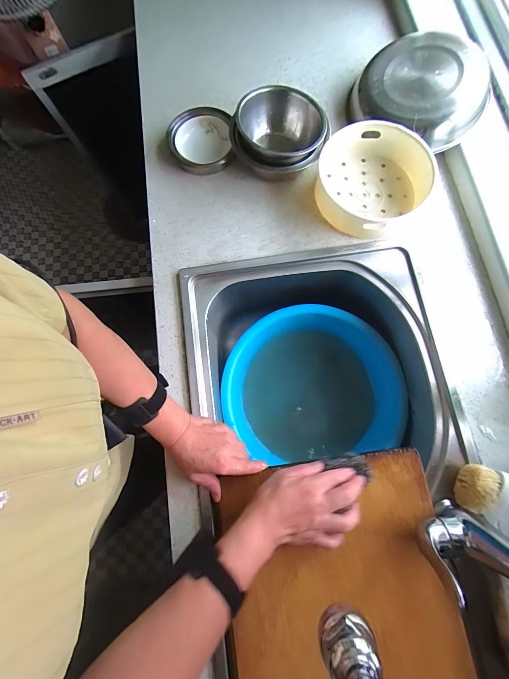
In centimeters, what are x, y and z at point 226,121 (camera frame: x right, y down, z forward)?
(-5.3, -41.2, 51.9)

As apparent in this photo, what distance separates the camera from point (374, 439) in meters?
0.525

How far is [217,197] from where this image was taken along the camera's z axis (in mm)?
529

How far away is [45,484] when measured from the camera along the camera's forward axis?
0.189 metres

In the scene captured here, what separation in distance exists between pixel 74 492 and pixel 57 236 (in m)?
1.569

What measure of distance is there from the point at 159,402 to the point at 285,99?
0.555m

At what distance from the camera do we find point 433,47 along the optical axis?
1.659ft

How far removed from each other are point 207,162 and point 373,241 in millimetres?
335

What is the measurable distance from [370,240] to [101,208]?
131.6cm

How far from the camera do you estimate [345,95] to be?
0.578m

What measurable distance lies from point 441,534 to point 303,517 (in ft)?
0.574

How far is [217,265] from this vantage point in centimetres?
49.8

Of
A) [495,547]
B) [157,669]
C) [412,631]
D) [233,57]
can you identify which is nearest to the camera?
[157,669]

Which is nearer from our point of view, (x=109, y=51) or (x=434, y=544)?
(x=434, y=544)

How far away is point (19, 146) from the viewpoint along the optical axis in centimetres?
138.7

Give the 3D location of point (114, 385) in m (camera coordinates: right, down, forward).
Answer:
(-0.162, 0.052, 0.326)

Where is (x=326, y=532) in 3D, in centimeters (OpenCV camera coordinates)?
(9.0, 24.3, 36.3)

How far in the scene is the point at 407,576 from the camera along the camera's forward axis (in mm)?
388

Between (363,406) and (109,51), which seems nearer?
(363,406)

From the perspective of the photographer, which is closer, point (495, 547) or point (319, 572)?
point (495, 547)

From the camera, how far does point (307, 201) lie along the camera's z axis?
1.702 feet

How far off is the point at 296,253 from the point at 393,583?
0.509 meters

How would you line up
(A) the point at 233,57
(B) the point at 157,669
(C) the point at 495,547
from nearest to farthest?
(B) the point at 157,669 → (C) the point at 495,547 → (A) the point at 233,57
